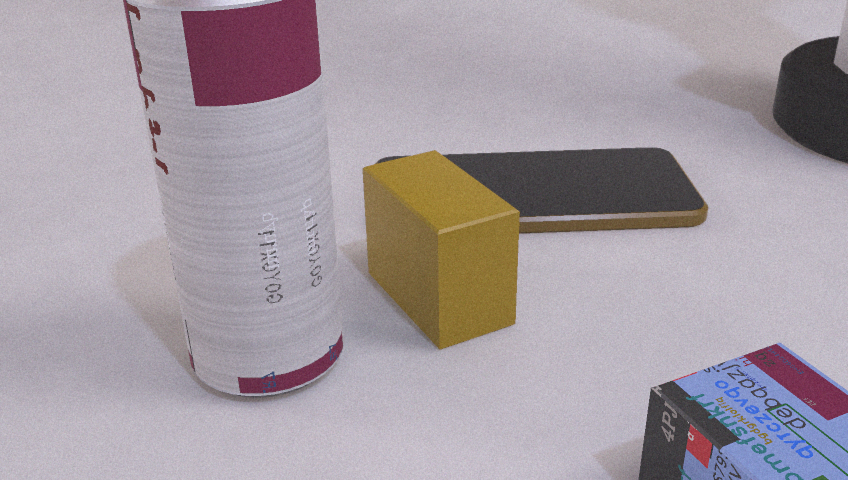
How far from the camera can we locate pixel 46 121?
1.676 ft

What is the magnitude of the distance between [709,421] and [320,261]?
124 mm

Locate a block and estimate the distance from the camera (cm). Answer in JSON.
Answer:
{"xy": [442, 246], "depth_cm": 29.3}

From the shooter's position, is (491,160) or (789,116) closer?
(491,160)

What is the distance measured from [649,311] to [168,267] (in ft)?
0.634

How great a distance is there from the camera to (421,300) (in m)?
0.316

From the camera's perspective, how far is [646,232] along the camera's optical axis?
1.262 ft

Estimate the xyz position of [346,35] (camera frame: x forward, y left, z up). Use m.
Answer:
(0.646, 0.056, 0.148)

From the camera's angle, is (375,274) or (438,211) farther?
(375,274)

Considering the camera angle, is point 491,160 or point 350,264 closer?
point 350,264

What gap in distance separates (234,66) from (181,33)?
0.61 inches

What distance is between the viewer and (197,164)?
0.248m

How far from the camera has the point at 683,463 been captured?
228 mm

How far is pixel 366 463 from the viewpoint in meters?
0.266

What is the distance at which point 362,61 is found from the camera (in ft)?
1.948

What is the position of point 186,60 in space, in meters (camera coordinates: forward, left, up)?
(0.233, 0.062, 0.047)

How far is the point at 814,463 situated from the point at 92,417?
8.38 inches

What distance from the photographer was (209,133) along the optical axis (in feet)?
0.797
